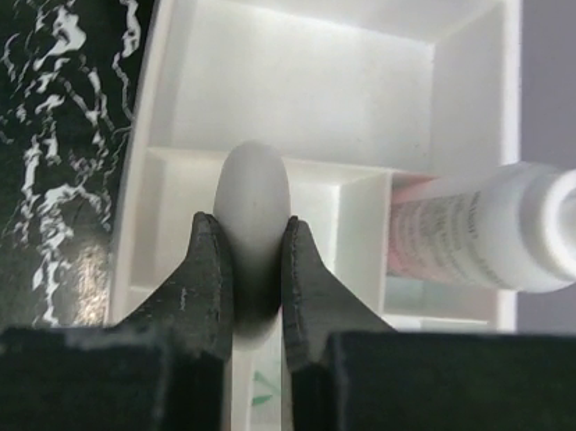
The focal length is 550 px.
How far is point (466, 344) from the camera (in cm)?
3.3
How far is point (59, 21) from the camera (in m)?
0.466
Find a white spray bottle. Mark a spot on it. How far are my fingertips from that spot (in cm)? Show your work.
Where the fingertips would meet: pixel (263, 232), depth ≈ 14.9 cm
White spray bottle: pixel (516, 228), depth ≈ 16.8 cm
Forward = object depth - fingertip depth = 16.8 - 14.9 = 1.9 cm
Right of the fingertips ≈ 7.8 cm
Down from the fingertips ≈ 0.1 cm
Distance = √(forward² + right² + down²) = √(1.9² + 7.8² + 0.1²) = 8.0 cm
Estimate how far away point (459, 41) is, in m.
0.292
